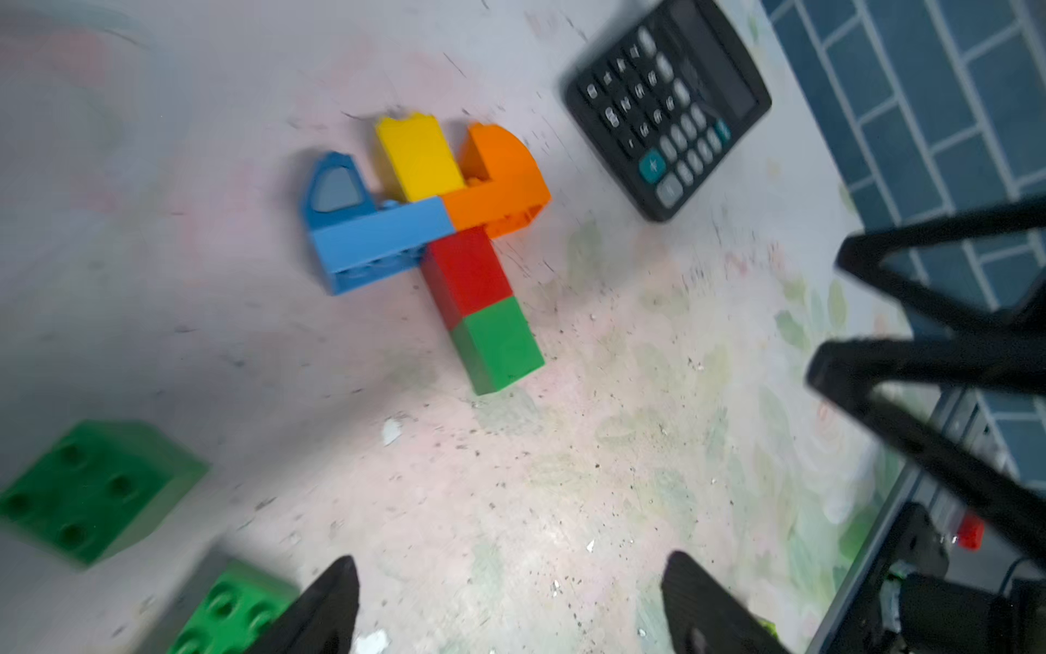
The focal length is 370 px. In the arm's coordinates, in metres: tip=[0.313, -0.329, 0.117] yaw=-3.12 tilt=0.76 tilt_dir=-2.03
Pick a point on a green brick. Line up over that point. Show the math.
Green brick: pixel (496, 344)
Going straight down, the gripper lands at: (429, 492)
Gap right in the image: about 0.024 m
Gap up in the image: about 0.068 m
Image right, in the arm's axes = (cos(yaw), sin(yaw)) = (cos(-3.12), sin(-3.12)) = (-1.000, -0.022)
Image up, in the arm's axes = (-sin(yaw), cos(yaw)) = (0.022, -1.000)
Move = gap right * image right + gap up * image up = 0.024 * (-1.000, -0.022) + 0.068 * (0.022, -1.000) = (-0.023, -0.069) m
Target = tip + move = (0.313, -0.329) + (-0.023, -0.069) = (0.290, -0.398) m
Distance to move = sqrt((-0.023)^2 + (-0.069)^2) = 0.073 m
Lined up before the move (within 0.02 m)? 0.073 >= 0.02, so no
